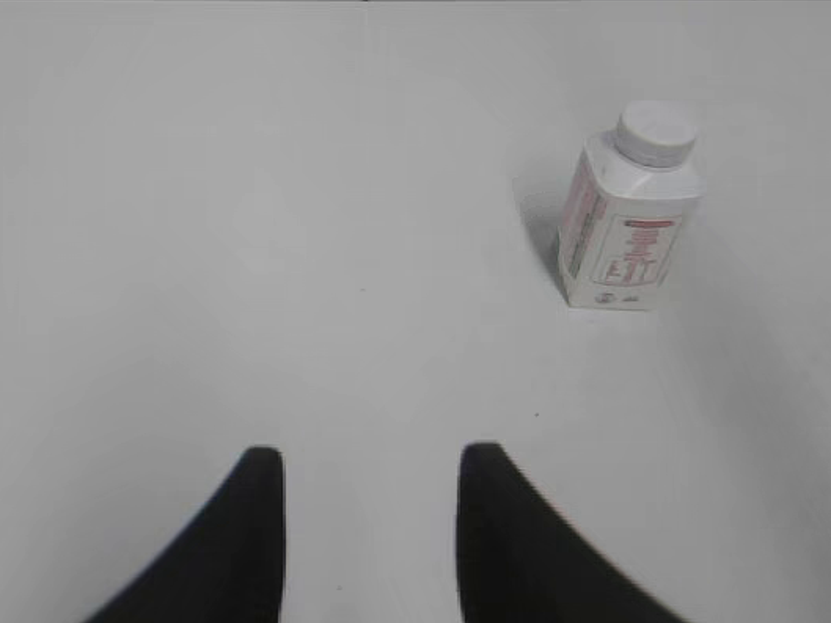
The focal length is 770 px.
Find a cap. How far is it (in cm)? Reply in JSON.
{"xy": [655, 132], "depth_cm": 36.0}
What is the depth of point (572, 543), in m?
0.088
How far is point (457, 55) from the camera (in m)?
0.575
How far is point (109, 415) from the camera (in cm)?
35.0
